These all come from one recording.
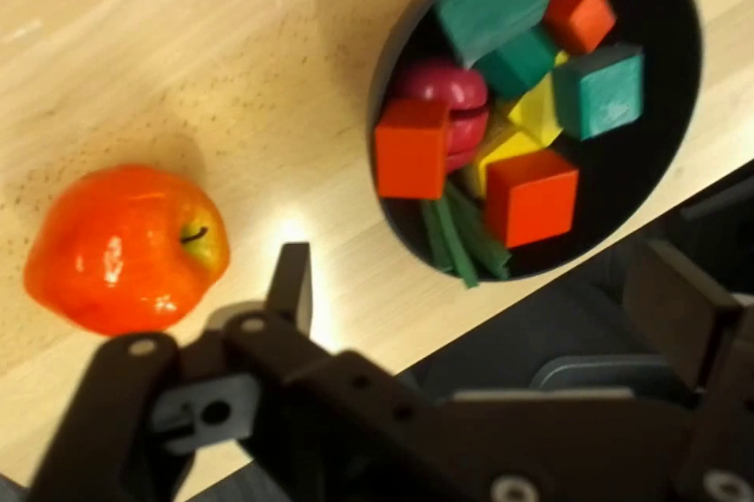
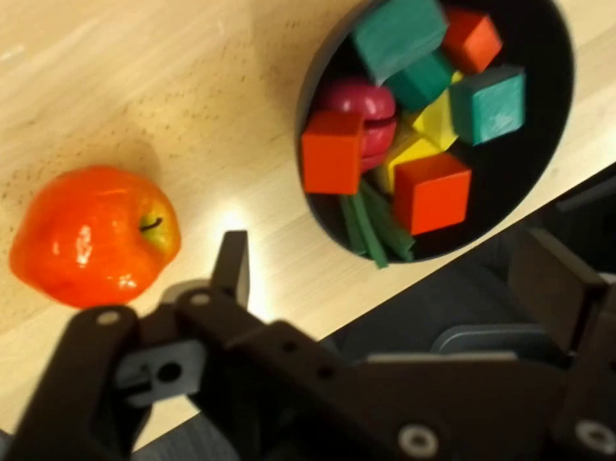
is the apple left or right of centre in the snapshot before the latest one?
left
